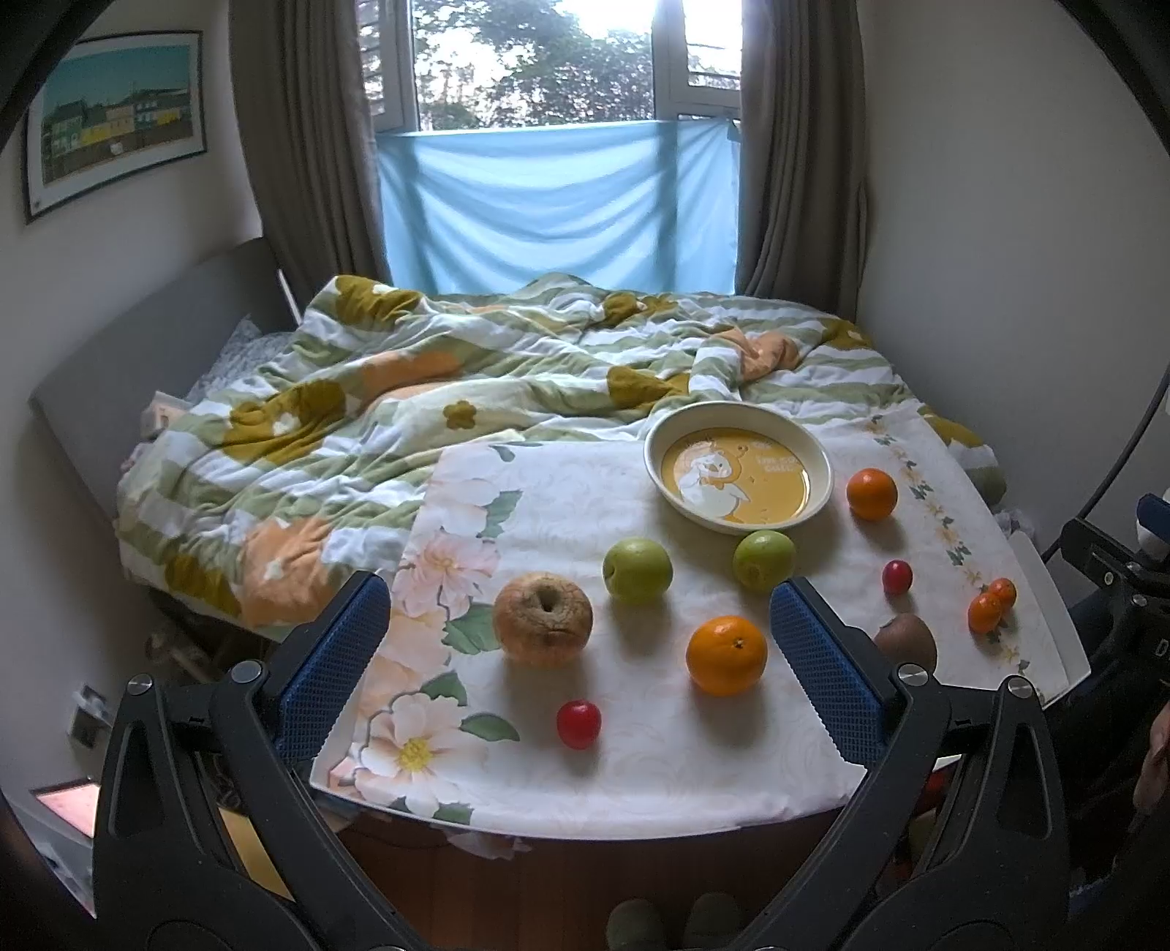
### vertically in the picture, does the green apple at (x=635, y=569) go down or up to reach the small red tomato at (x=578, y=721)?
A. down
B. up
A

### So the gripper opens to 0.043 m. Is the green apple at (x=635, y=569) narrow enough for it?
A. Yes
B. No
B

